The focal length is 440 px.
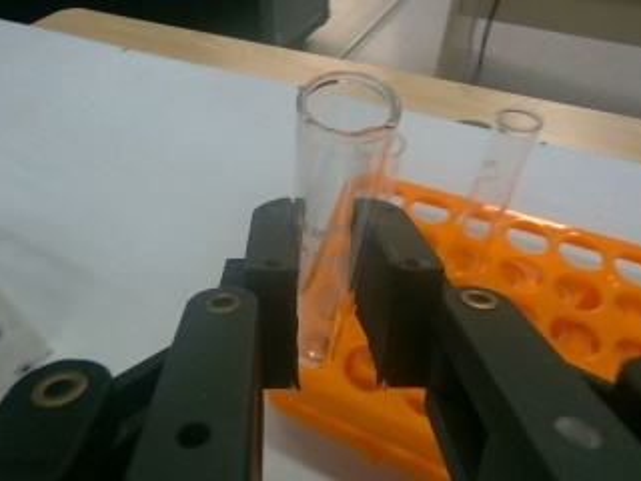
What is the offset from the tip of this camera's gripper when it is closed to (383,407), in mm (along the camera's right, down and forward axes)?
(20, 48, 37)

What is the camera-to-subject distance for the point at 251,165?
1.014 feet

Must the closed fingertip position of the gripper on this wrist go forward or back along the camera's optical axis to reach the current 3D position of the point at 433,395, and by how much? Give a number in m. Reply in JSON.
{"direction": "back", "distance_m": 0.032}

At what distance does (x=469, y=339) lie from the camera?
0.067 metres

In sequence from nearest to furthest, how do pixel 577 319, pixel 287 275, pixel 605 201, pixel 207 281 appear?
pixel 287 275 < pixel 577 319 < pixel 207 281 < pixel 605 201

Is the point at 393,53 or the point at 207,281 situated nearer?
the point at 207,281

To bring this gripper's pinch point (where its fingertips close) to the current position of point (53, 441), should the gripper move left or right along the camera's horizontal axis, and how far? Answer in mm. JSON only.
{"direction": "left", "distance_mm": 33}

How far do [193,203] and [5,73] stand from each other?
0.926 ft

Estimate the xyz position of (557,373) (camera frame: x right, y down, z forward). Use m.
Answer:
(0.032, 0.018, 0.060)

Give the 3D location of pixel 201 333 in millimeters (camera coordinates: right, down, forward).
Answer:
(-18, 14, 66)

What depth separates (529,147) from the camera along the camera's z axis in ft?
0.499

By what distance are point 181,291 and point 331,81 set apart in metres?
0.182

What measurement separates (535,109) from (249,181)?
27.3 cm

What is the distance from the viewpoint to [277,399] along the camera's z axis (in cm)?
17.8

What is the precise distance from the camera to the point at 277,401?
0.179 meters

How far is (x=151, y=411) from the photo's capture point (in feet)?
0.168

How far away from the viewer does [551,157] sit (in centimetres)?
32.0

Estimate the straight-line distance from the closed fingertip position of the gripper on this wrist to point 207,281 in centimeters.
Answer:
14.5

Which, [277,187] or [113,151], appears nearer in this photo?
[277,187]

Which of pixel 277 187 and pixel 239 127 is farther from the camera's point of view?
pixel 239 127

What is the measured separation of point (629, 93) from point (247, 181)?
1922mm

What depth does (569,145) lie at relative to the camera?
36.3 centimetres

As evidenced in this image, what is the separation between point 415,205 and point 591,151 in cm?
22.3

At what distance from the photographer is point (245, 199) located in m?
0.285

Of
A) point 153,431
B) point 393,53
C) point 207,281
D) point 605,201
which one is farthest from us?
point 393,53

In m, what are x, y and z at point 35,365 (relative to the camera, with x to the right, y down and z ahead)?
(-0.138, 0.061, 0.201)
